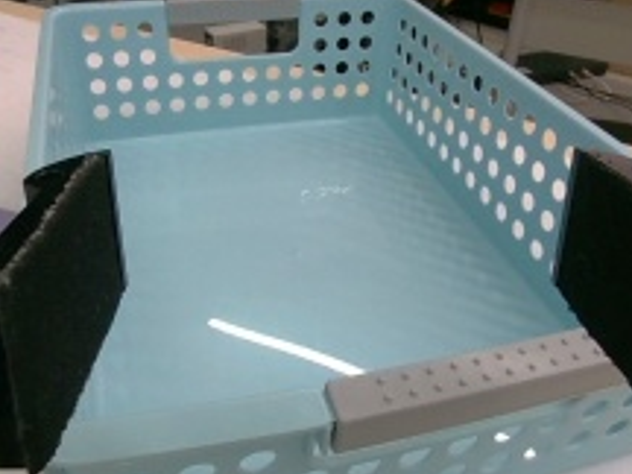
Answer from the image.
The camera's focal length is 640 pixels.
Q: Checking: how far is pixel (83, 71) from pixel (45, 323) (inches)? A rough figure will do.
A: They're about 12 inches apart.
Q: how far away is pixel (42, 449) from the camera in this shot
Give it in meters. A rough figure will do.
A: It's 0.08 meters away.
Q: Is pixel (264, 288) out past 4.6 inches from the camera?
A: yep
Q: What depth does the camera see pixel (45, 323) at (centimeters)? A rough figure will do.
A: It's about 8 centimeters away.
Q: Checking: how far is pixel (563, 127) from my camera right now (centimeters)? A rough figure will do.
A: Its depth is about 26 centimeters.
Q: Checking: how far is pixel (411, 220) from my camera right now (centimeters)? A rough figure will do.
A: Close to 33 centimeters.
